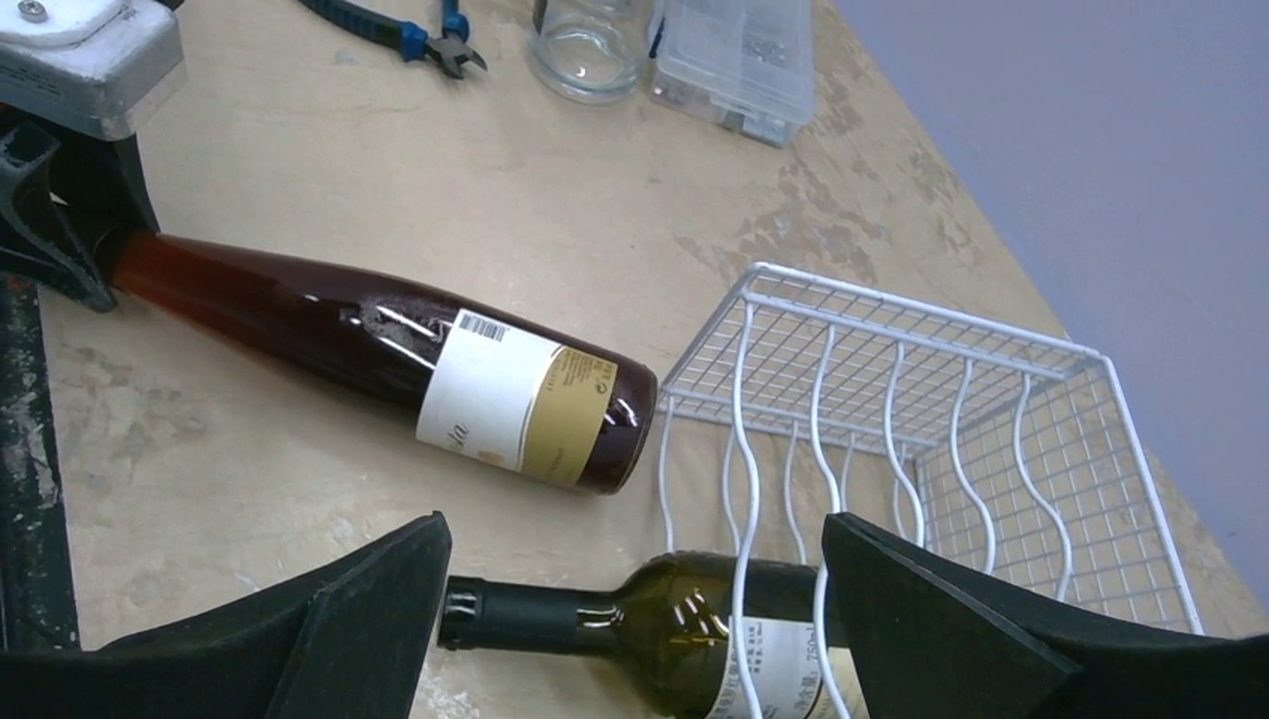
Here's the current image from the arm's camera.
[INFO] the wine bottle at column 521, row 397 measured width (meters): 0.055
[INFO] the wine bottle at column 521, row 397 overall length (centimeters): 26.5
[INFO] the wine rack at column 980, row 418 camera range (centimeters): 39.4
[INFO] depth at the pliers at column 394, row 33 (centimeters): 45.7
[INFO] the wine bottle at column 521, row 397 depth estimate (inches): 11.6
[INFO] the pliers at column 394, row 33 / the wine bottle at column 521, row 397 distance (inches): 12.7
